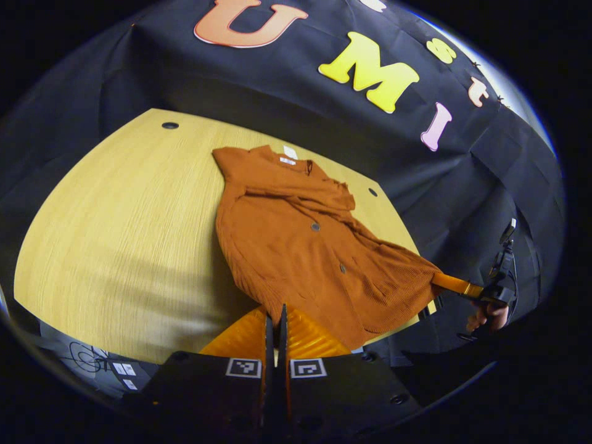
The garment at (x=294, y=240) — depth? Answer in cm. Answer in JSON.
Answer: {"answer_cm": 33.4}
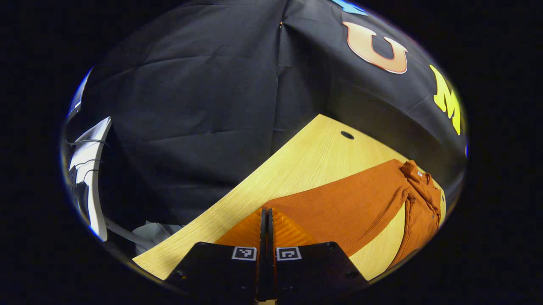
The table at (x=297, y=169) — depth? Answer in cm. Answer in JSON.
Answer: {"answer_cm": 21.9}
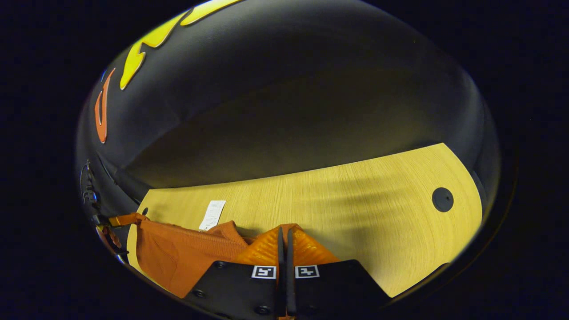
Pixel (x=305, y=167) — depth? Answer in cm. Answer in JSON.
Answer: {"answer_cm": 26.9}
